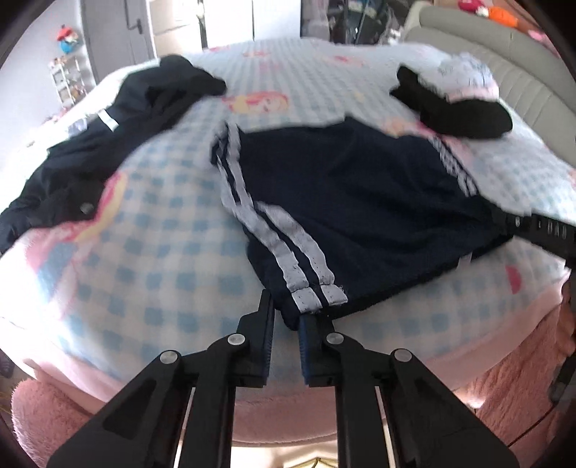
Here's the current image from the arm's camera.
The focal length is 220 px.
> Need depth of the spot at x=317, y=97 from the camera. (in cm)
36.2 centimeters
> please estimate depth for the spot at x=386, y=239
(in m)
0.155 meters
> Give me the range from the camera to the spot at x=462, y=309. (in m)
0.138 meters
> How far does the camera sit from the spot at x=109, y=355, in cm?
10.0 centimeters
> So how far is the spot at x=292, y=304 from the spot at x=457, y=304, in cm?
14.9 centimeters
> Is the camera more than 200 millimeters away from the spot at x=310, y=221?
nope
